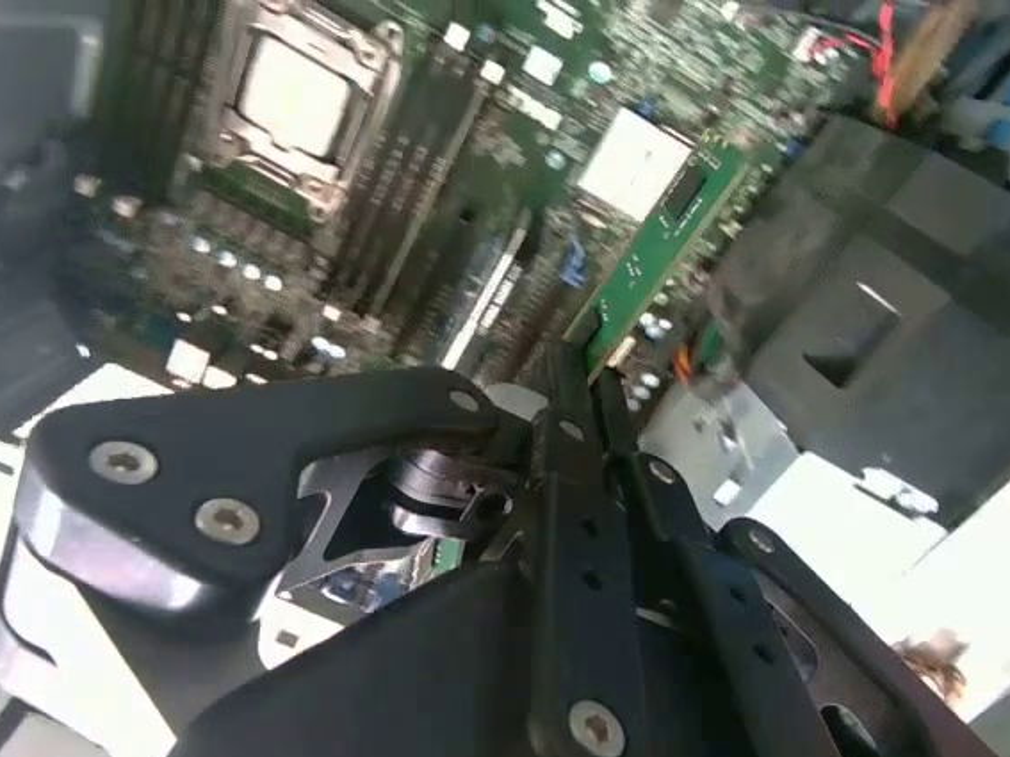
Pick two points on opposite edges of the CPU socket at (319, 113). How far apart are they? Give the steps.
Physical size ≈ 8.2 cm
Edges: (211, 88), (379, 127)
Size in the image = √((379 − 211)² + (127 − 88)²) = 172 px
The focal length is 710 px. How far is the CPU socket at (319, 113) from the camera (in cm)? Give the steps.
Distance from the camera = focal length × physical size / size in the image = 710 × 8.2 / 172 = 33.8 cm
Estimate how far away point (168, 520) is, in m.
0.071
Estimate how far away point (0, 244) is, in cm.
33.2
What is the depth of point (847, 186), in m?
0.261
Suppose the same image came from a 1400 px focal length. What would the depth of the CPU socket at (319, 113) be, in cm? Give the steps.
Distance from the camera = focal length × physical size / size in the image = 1400 × 8.2 / 172 = 66.7 cm
